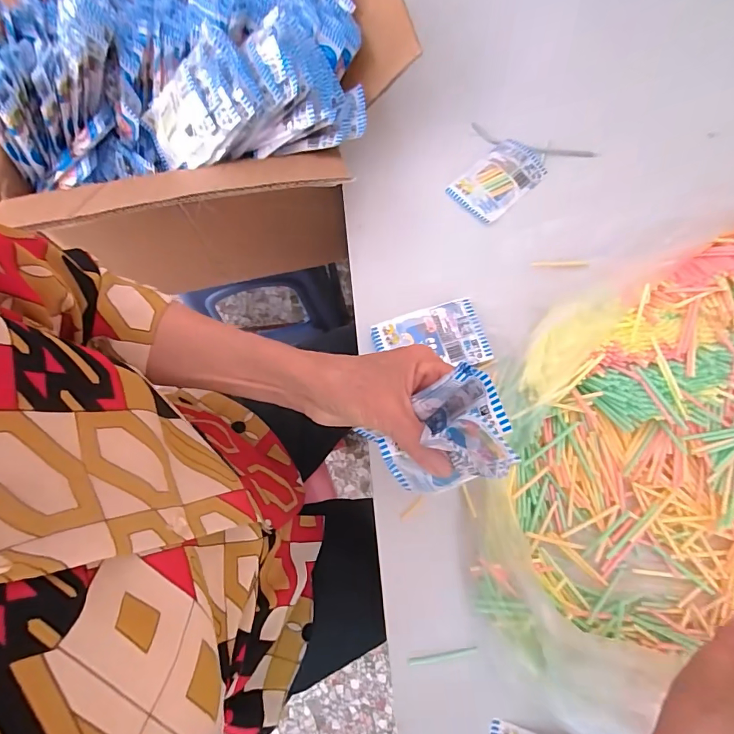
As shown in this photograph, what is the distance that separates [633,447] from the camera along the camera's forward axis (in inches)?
15.20

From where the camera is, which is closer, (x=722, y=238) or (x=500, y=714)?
(x=500, y=714)

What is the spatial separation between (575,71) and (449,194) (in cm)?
109.4

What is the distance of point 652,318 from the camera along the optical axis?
15.72 inches

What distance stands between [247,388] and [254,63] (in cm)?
33.6

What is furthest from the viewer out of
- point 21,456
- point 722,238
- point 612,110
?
point 612,110

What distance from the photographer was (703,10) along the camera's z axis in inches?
39.41

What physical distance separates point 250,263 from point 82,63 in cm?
28.7

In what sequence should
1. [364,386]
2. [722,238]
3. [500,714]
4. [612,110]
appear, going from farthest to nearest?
1. [612,110]
2. [722,238]
3. [500,714]
4. [364,386]

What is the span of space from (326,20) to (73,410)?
0.463 m

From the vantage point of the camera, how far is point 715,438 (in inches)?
14.88

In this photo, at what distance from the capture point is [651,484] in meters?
0.388

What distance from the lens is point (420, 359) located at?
29.6cm

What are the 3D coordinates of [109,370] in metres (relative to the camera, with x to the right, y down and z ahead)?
(-0.154, 0.002, 0.257)

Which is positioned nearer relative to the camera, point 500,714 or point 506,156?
point 500,714

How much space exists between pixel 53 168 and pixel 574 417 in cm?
65.0

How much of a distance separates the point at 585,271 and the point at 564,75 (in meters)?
1.154

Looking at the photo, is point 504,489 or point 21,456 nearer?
point 21,456

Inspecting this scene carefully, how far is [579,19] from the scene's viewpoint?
1.102m

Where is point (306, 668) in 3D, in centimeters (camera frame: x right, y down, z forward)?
(-7.3, 36.3, 51.6)

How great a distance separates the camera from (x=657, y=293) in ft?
1.355

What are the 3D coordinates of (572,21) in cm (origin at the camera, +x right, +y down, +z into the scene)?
(53.6, -90.0, 111.7)

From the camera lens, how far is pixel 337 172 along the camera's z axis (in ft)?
1.360
